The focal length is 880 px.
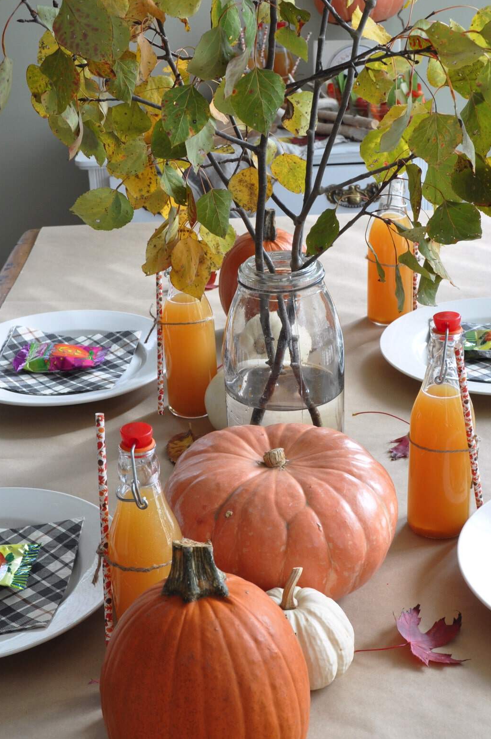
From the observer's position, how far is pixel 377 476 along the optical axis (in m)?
0.83

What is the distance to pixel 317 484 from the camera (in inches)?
31.3

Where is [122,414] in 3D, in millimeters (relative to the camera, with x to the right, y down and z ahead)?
(-170, 62, 1203)

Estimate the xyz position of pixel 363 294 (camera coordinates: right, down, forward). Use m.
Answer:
(0.21, -0.13, 1.55)

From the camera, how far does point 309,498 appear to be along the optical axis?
784 millimetres

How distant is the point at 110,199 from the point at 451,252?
1122 millimetres

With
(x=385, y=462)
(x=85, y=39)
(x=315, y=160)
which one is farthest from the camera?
(x=315, y=160)

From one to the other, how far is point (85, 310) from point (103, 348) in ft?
0.44

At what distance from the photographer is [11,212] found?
3.37 meters

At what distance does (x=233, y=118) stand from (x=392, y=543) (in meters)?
0.46

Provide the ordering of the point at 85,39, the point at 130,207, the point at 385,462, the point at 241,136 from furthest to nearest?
1. the point at 385,462
2. the point at 241,136
3. the point at 130,207
4. the point at 85,39

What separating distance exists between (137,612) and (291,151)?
2.22 meters

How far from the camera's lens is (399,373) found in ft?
4.18

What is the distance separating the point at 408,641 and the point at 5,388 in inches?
27.7

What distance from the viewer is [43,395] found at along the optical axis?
1207 millimetres

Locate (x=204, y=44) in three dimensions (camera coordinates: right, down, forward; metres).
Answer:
(-0.03, -0.20, 0.55)

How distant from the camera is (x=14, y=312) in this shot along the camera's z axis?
1.53 m

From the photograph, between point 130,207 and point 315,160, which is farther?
point 315,160

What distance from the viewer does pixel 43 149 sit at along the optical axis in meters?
3.29

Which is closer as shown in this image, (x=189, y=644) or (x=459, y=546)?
(x=189, y=644)

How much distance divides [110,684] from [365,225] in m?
1.42

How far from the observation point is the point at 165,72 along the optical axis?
1.38 meters

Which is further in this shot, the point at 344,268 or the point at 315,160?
the point at 315,160
